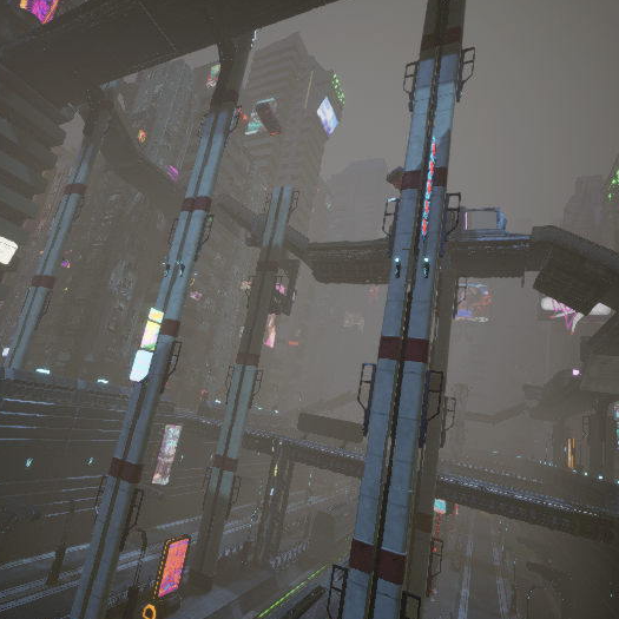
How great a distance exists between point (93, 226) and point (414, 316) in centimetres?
4801

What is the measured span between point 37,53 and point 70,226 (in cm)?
1573

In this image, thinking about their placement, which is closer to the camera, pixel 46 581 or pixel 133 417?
pixel 133 417

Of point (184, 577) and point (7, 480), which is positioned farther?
point (184, 577)

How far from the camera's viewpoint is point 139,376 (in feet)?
73.4

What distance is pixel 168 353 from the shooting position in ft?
77.0

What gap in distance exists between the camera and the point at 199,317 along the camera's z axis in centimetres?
5975

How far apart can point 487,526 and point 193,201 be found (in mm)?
83199

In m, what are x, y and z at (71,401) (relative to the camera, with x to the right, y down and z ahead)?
(-20.50, 7.94, 30.92)

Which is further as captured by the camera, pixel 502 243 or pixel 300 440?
pixel 300 440

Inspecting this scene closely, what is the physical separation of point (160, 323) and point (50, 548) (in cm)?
2308

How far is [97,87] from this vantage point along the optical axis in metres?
35.7

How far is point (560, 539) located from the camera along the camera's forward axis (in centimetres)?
4314

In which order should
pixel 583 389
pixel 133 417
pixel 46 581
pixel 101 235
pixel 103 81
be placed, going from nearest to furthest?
1. pixel 133 417
2. pixel 46 581
3. pixel 103 81
4. pixel 583 389
5. pixel 101 235

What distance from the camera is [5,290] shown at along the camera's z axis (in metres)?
35.7

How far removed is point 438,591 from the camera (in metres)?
37.9

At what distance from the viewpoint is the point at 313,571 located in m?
37.5

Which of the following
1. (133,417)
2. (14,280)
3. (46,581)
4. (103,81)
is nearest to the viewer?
(133,417)

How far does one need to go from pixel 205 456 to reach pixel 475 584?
34613 millimetres

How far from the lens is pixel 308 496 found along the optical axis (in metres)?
64.7

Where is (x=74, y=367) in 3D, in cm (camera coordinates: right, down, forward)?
(-2813, 697, 4327)

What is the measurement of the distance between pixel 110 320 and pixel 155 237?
14.4m

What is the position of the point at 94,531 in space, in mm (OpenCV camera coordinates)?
(-12759, 13172, 21108)
